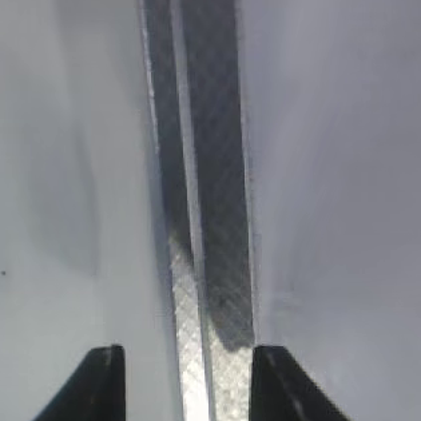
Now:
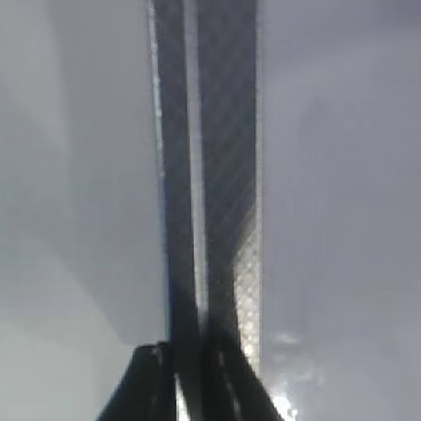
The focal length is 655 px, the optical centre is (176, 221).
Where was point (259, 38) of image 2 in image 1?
[238, 25]
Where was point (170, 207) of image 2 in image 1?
[165, 178]
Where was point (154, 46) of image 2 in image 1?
[147, 34]
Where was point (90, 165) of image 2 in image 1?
[94, 142]
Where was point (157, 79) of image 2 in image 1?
[150, 64]
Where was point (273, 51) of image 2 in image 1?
[250, 36]
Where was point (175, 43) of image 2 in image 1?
[165, 32]
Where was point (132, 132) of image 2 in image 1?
[131, 112]
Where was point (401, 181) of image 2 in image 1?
[369, 150]
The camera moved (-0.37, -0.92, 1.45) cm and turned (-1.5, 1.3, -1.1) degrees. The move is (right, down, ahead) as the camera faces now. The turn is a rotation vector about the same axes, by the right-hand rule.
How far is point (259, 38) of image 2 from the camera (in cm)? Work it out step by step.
Same point in image 1: (238, 25)
Lens distortion: small
With the camera's turn undone = (238, 25) rotated by (1.5, -1.3, 1.1) degrees = (227, 8)
Shift in x = 227 - 259 = -32 px
Pixels from centre = 227 - 176 = 51 px
Depth = (focal length * move right - pixels from centre * move ahead) / shift = (655 * (-0.37) - 51 * 1.45) / (-32) = (-242.35 - 73.95) / (-32) = -316.3 / (-32) = 9.9 cm
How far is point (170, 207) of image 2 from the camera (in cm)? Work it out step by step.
Same point in image 1: (165, 178)
Lens distortion: small
With the camera's turn undone = (165, 178) rotated by (1.5, -1.3, 1.1) degrees = (151, 160)
Shift in y = 160 - 207 = -47 px
Pixels from centre = 160 - 221 = -61 px
Depth = (focal length * move down - pixels from centre * move ahead) / shift = (655 * (-0.92) - (-61) * 1.45) / (-47) = (-602.6 - (-88.45)) / (-47) = -514.15 / (-47) = 10.9 cm
